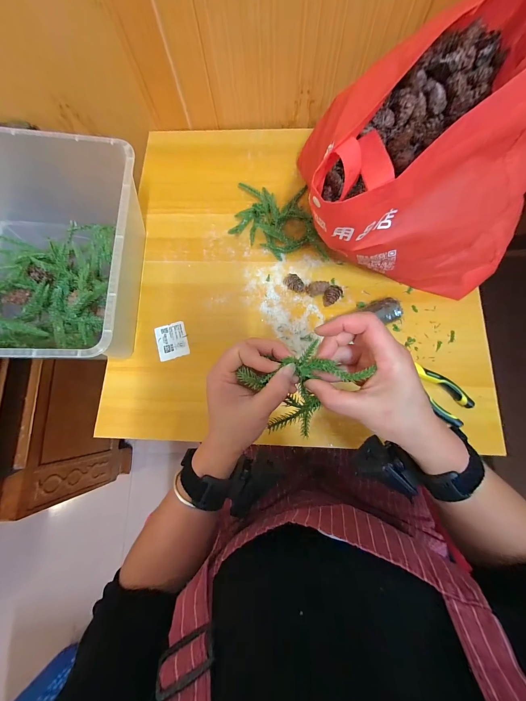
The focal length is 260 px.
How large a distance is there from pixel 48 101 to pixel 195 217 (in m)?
0.367

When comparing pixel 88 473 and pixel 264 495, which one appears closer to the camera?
pixel 264 495

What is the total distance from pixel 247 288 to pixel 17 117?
23.85 inches

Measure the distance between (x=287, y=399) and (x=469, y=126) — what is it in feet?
0.986

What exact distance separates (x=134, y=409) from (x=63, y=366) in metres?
0.323

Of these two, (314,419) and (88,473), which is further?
(88,473)

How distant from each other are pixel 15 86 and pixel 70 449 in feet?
2.408

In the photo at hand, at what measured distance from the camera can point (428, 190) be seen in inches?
11.33

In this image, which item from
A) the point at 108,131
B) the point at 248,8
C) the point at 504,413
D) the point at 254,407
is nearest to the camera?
the point at 254,407

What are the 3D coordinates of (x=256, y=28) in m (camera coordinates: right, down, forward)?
(-0.010, -0.497, 0.403)

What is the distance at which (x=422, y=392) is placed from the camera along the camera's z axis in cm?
20.4

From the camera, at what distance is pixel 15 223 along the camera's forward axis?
0.489 metres

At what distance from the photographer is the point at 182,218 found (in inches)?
19.19

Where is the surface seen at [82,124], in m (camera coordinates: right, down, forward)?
(-0.374, -0.468, 0.538)

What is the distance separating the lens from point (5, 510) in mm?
468

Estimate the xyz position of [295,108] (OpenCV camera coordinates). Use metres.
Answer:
(0.062, -0.470, 0.506)

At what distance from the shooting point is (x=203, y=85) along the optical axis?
468 mm

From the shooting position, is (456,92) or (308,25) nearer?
(456,92)

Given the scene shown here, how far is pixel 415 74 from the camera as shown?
356 millimetres

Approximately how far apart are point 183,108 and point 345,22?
0.301m

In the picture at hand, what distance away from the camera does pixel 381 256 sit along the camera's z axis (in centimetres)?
35.1

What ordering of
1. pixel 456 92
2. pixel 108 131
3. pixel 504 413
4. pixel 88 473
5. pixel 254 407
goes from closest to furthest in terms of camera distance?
pixel 254 407, pixel 456 92, pixel 108 131, pixel 88 473, pixel 504 413

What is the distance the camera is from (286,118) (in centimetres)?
52.3
